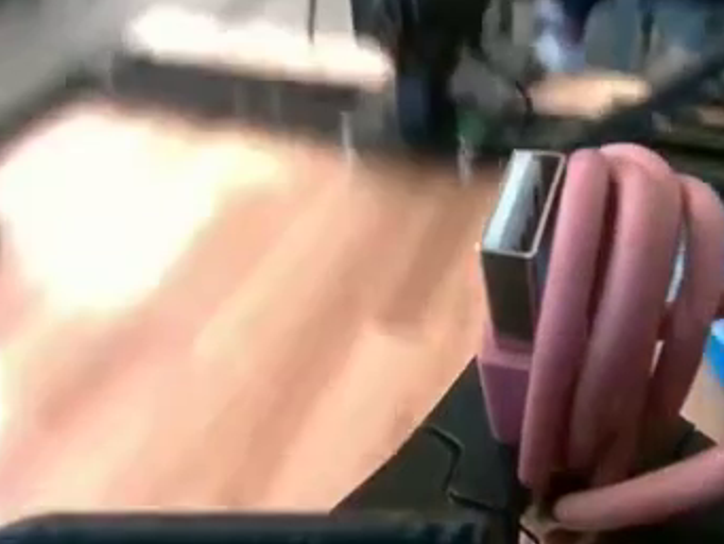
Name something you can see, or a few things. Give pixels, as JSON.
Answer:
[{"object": "coiled pink USB cable", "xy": [612, 336]}, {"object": "plug", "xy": [523, 243]}]

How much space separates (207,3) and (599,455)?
364.4cm

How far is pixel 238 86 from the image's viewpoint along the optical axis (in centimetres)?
70.9

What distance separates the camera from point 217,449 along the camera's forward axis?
15.71 inches

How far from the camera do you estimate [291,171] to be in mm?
606

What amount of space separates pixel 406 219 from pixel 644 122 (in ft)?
0.647

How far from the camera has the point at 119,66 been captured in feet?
2.505

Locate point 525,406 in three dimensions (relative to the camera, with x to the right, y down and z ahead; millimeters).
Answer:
(16, 14, 67)

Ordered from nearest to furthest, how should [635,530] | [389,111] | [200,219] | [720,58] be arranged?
[635,530]
[720,58]
[200,219]
[389,111]

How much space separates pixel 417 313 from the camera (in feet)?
1.501

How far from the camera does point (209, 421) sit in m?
0.414

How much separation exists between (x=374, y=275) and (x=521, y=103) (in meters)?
0.215

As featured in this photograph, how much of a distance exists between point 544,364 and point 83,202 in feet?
1.946

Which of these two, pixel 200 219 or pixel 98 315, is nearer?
pixel 98 315

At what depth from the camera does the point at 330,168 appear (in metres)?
0.603

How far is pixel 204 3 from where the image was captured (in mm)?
3392

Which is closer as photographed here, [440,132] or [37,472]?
[37,472]

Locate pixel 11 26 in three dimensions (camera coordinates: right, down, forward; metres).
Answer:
(-1.577, -1.121, 3.394)
